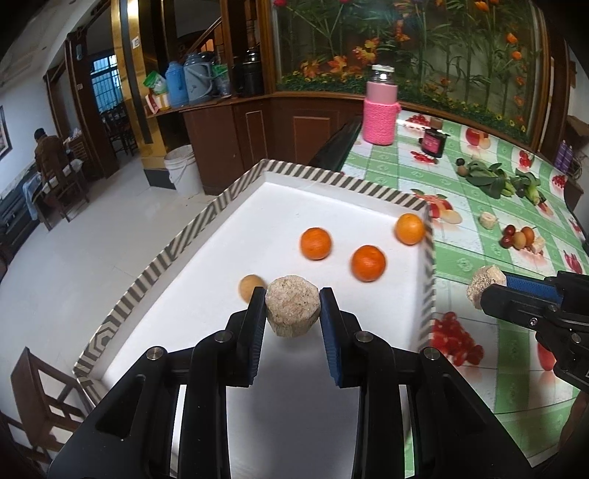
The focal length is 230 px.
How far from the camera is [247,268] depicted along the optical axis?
20.9 centimetres

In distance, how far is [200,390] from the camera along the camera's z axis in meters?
0.051

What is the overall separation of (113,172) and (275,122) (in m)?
2.852

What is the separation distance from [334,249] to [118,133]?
433.4 cm

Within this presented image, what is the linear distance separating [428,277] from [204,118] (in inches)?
58.85

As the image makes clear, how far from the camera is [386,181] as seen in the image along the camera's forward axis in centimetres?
34.4

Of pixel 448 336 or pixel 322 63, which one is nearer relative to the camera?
pixel 448 336

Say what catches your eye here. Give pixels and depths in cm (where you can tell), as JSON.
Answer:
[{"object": "small brown round fruit", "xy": [250, 286]}, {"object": "white tray", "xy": [229, 199], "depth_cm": 24.7}]

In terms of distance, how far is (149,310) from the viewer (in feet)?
0.560

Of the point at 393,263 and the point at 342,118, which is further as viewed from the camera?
the point at 342,118

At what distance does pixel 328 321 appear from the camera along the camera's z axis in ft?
0.298

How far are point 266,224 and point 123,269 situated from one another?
1446 mm

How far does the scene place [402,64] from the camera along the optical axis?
34.23 inches

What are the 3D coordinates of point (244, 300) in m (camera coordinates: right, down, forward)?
(-0.037, 0.047, 0.175)

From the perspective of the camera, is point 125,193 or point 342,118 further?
point 125,193

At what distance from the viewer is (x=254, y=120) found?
4.108 feet

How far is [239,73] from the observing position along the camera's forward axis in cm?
107.5

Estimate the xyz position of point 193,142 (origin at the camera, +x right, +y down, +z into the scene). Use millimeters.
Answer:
(-689, -693, 1385)
